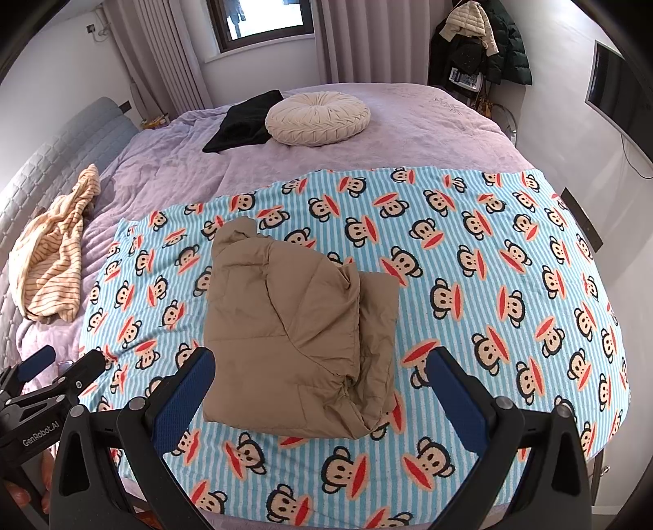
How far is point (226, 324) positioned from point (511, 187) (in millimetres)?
789

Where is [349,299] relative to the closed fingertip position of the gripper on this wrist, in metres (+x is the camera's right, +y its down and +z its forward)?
(0.039, -0.008, 0.213)

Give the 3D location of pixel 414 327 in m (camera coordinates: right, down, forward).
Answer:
(0.164, 0.084, 0.410)

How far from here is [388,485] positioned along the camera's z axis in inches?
10.41

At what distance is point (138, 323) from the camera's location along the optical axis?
489 millimetres

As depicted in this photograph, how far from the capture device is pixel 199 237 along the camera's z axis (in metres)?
0.594

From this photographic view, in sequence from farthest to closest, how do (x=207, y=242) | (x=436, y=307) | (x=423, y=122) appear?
(x=423, y=122) > (x=207, y=242) > (x=436, y=307)

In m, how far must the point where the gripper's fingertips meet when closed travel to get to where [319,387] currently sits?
0.194

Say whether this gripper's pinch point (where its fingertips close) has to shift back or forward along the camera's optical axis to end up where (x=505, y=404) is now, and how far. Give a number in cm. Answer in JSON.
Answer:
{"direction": "back", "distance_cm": 6.8}

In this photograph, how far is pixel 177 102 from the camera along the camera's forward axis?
135.9 centimetres

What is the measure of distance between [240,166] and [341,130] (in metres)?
0.356

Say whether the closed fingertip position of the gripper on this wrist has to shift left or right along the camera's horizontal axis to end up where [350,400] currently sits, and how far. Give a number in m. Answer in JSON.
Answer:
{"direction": "right", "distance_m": 0.037}

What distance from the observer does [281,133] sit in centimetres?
73.3

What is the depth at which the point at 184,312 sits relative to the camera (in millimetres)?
491

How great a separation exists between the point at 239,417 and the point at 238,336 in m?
0.115

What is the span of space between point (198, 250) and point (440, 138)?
86.3 cm

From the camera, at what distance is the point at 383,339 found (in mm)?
328

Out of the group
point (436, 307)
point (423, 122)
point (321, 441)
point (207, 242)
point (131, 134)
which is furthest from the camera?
point (131, 134)

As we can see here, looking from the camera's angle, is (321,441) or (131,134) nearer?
(321,441)

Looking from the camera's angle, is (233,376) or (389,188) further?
(389,188)

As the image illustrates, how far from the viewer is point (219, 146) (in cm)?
85.4

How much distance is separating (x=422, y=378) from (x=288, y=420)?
0.736 feet

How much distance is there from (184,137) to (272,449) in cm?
138.8

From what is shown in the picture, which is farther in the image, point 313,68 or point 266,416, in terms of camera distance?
point 313,68

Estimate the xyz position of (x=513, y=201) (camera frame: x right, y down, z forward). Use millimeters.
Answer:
(526, -210, 506)

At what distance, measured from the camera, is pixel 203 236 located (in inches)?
23.37

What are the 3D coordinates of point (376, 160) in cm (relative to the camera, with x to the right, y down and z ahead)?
(16.6, -34.9, 66.8)
